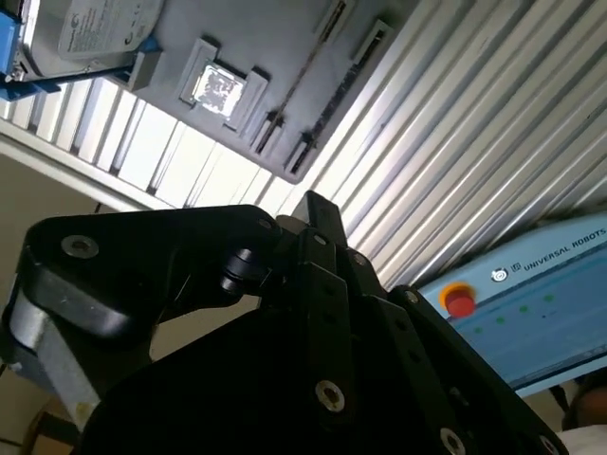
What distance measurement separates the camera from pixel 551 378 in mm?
460

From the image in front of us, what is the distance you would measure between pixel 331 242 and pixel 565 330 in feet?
1.427

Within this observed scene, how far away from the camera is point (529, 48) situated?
31.4cm

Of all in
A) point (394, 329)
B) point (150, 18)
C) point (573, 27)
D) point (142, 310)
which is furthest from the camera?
point (573, 27)

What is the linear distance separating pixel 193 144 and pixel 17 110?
0.163 meters

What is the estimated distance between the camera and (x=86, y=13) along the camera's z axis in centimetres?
20.7

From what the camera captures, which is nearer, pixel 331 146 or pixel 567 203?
pixel 331 146

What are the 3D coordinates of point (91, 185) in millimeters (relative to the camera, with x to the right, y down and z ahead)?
(-215, -42, 379)

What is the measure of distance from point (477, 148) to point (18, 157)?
0.446 meters

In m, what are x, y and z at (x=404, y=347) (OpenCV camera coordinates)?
(0.022, 0.026, 0.082)

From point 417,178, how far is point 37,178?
397 millimetres

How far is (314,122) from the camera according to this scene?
0.338m

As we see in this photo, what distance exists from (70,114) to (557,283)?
51.5 cm

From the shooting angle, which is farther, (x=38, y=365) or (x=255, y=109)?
(x=255, y=109)

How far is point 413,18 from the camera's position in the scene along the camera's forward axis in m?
0.304

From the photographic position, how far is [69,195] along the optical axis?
0.395 metres

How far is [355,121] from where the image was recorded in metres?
0.346

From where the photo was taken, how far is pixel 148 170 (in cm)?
37.1

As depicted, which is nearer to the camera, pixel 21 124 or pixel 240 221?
pixel 240 221

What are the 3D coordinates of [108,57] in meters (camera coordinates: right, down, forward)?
(-0.134, -0.117, 0.256)

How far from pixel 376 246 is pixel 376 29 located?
216 millimetres

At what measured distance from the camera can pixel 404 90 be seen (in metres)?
0.332

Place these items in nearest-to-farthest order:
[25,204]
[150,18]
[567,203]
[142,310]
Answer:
[142,310], [150,18], [567,203], [25,204]
